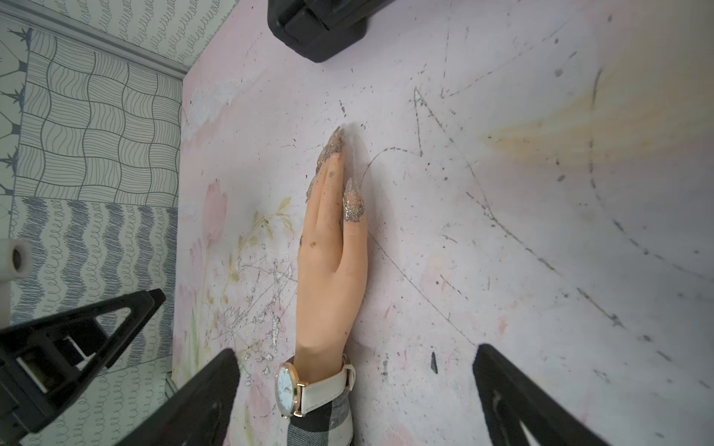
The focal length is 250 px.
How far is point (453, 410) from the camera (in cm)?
16.2
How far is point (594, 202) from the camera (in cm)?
12.3
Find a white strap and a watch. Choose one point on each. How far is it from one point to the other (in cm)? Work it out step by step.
White strap: pixel (323, 391), depth ~ 18.0 cm
Watch: pixel (301, 397), depth ~ 17.3 cm
Offset in the image plane ~ 1.5 cm
Depth offset = 18.0 - 17.3 = 0.7 cm
Total distance = sqrt(offset in the image plane**2 + depth offset**2) = sqrt(1.5**2 + 0.7**2) = 1.7 cm
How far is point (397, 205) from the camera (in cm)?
19.7
